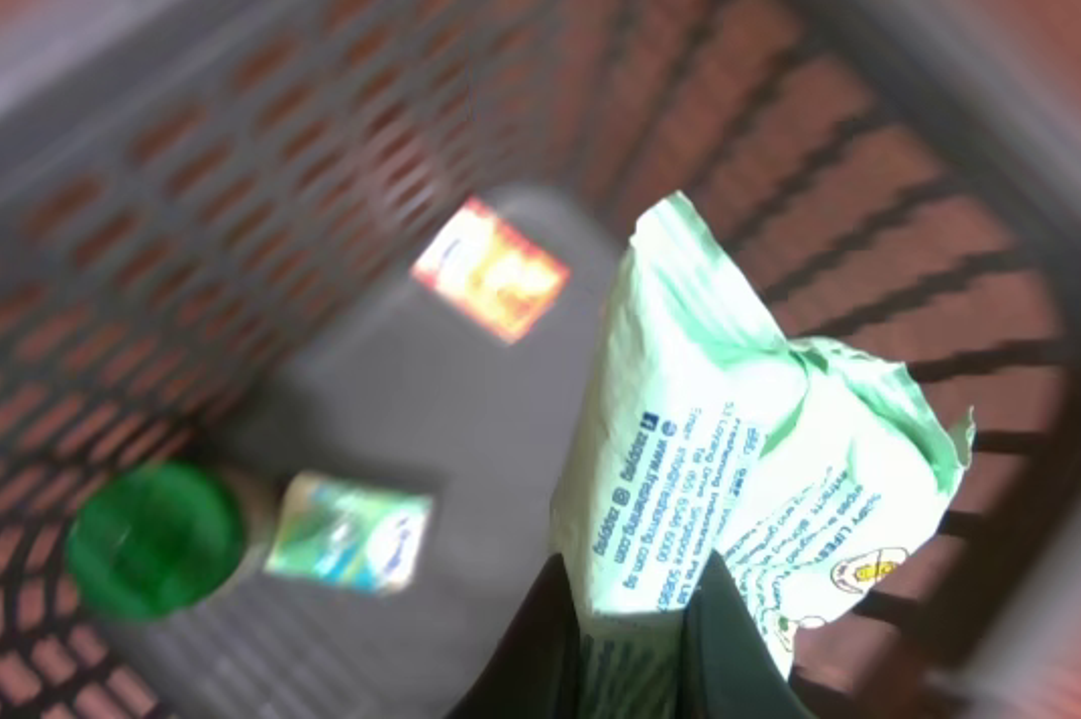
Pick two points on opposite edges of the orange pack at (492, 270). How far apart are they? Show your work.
Real size ≈ 6.4 cm
Edge pixels: (461, 312), (521, 232)
Size in pixels = √((521 − 461)² + (312 − 232)²) = 100 px
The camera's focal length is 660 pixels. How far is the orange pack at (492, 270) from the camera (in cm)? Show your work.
Distance from the camera = focal length × real size / size in pixels = 660 × 6.4 / 100 = 42.2 cm
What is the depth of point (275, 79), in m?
0.21
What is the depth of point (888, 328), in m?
0.29
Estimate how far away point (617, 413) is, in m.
0.08
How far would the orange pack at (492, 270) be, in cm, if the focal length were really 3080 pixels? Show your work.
Distance from the camera = focal length × real size / size in pixels = 3080 × 6.4 / 100 = 197.1 cm
